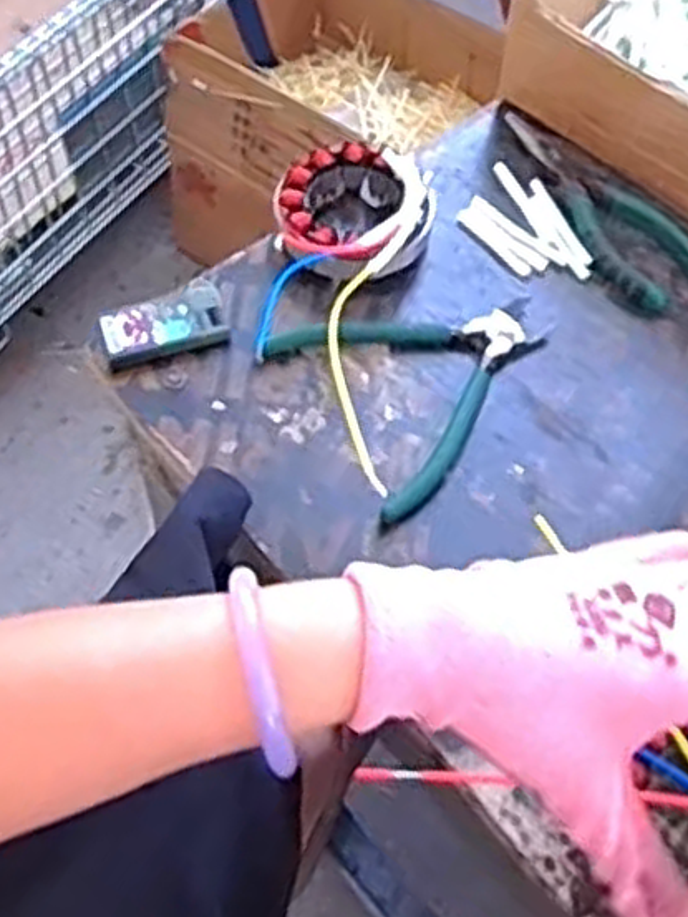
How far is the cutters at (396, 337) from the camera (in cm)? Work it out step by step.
Edges: (263, 357), (544, 338)
Real size ≈ 14.6 cm
Apparent size = √((544 − 263)² + (357 − 338)²) = 282 px
Focal length ≈ 1120 px
Distance = focal length × real size ÷ apparent size = 1120 × 14.6 ÷ 282 = 58.0 cm
